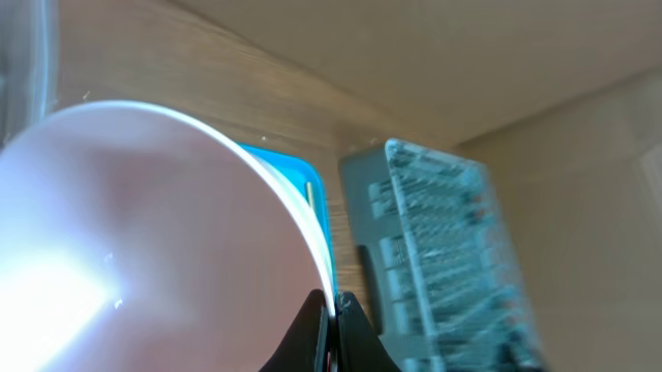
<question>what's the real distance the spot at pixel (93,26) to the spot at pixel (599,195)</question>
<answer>approximately 43.9in</answer>
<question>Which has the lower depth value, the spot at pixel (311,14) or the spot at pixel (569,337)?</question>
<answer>the spot at pixel (311,14)</answer>
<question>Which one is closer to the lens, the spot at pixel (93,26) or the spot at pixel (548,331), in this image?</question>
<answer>the spot at pixel (93,26)</answer>
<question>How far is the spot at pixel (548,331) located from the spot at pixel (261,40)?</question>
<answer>approximately 40.7in</answer>
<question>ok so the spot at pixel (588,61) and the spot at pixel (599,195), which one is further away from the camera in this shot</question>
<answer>the spot at pixel (599,195)</answer>
